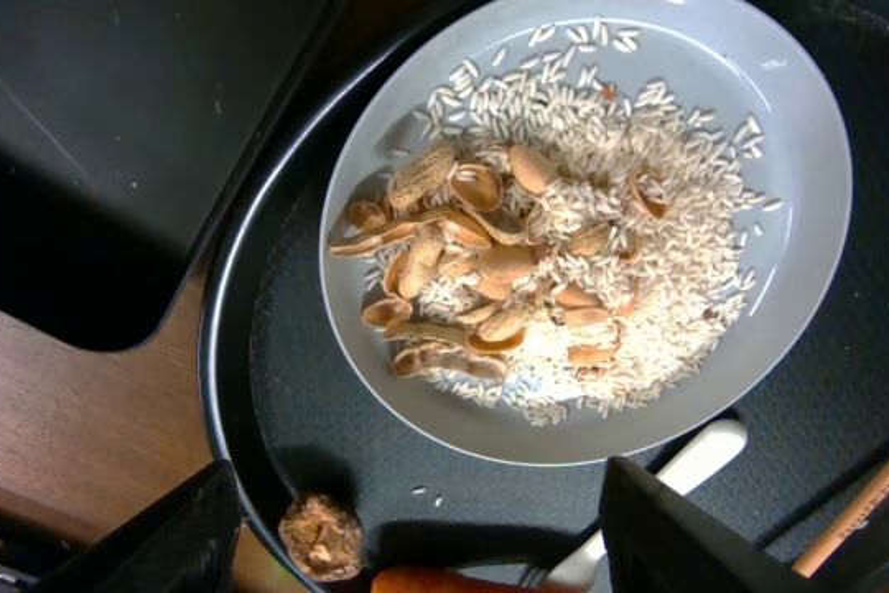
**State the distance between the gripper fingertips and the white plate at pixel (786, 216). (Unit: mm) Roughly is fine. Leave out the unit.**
183

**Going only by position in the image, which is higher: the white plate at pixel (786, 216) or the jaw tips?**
the white plate at pixel (786, 216)

